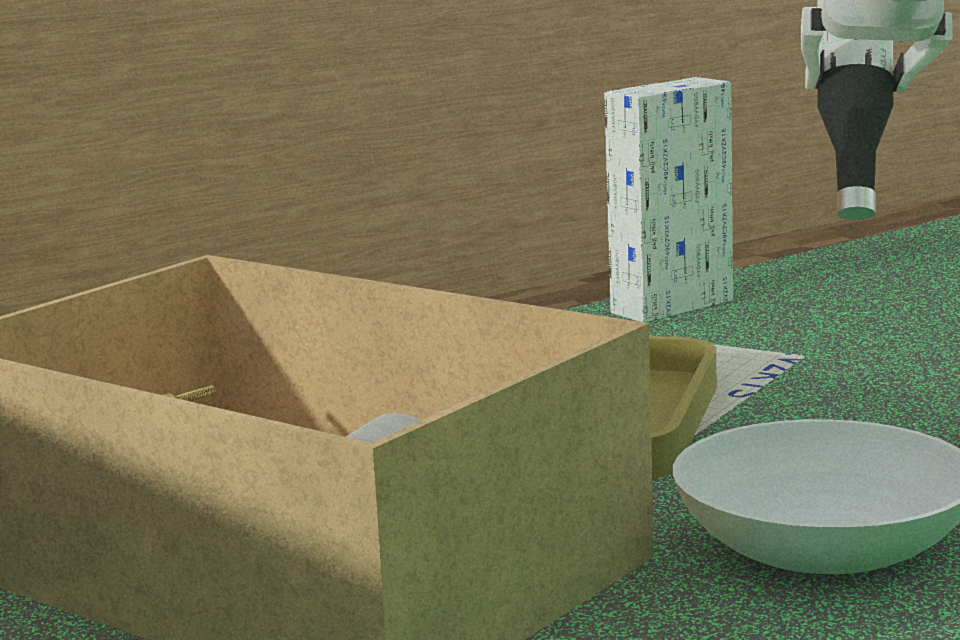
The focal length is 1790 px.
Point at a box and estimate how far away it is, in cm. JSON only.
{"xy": [669, 197], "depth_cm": 127.2}
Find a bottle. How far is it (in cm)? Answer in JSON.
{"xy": [855, 115], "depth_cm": 141.4}
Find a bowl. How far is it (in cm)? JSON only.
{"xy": [822, 492], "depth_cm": 92.7}
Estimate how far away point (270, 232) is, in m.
4.106
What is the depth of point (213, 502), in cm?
76.5
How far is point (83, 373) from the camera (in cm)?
96.0
